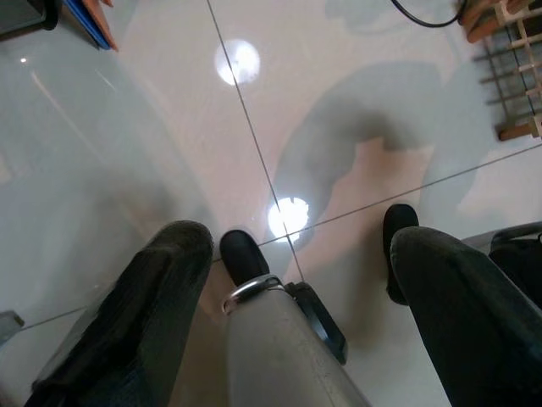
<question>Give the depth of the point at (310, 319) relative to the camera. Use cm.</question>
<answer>The camera sees the point at (310, 319) at a depth of 26.3 cm.</answer>
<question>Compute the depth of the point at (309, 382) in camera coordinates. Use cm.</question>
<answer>From the viewpoint of this photo, the point at (309, 382) is 16.3 cm away.</answer>
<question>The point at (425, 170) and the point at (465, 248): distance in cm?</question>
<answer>In the real scene, the point at (425, 170) and the point at (465, 248) are separated by 65.6 cm, point to point.</answer>
